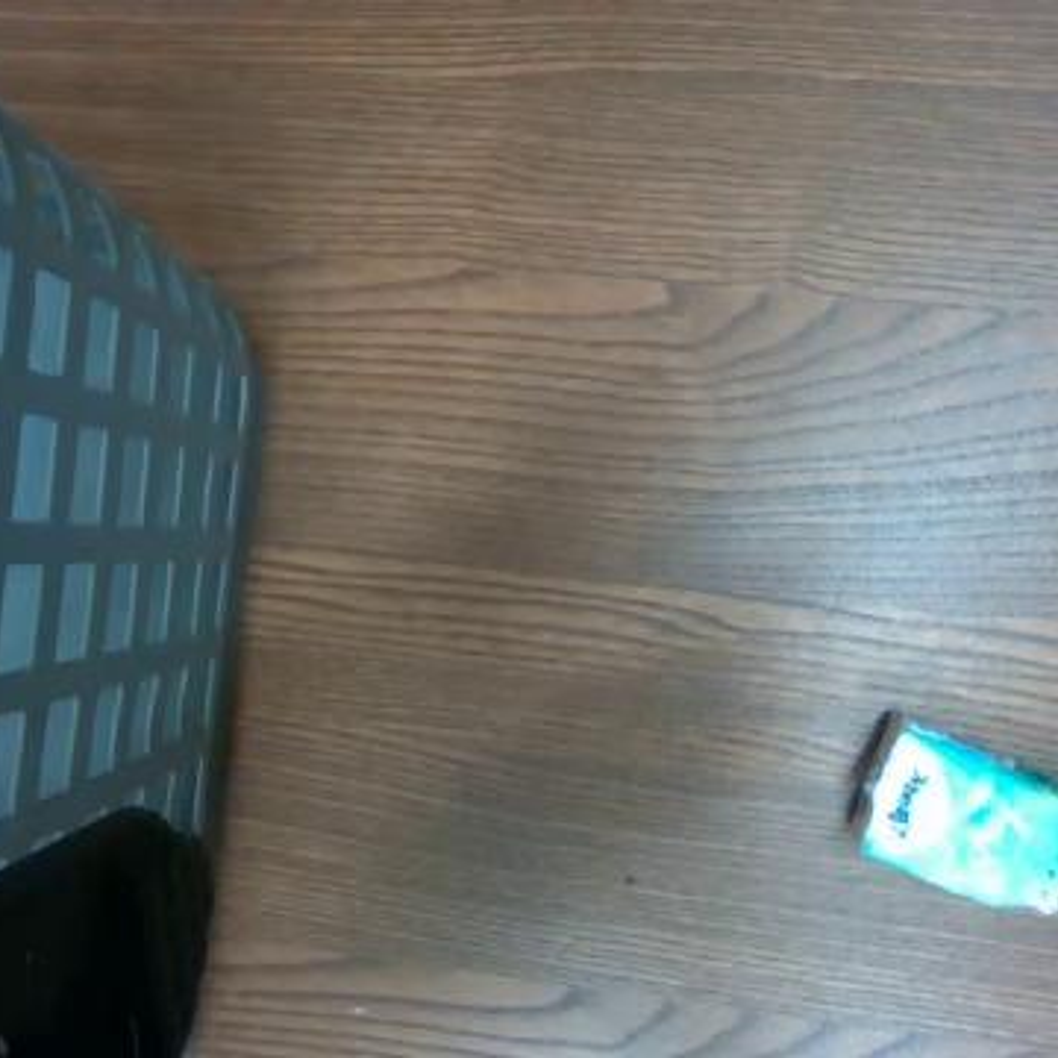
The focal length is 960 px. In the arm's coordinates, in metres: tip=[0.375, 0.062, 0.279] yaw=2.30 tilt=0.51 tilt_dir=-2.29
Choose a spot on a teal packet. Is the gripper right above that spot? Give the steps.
Teal packet: at (968, 821)
Going straight down, the gripper lands at: (688, 656)
Error right in the picture ≈ 0.102 m
Error up in the picture ≈ -0.055 m
Picture right, in the arm's axes = (cos(yaw), sin(yaw)) = (cos(2.30), sin(2.30)) = (-0.666, 0.746)
Picture up, in the arm's axes = (-sin(yaw), cos(yaw)) = (-0.746, -0.666)
Move = error right × picture right + error up × picture up = 0.102 × (-0.666, 0.746) + (-0.055) × (-0.746, -0.666) = (-0.027, 0.113) m
Goal = tip + move = (0.375, 0.062) + (-0.027, 0.113) = (0.348, 0.175) m
Length of the move = √((-0.027)² + 0.113²) = 0.116 m
Lined up (within 0.02 m)? 0.116 ≥ 0.02, so no
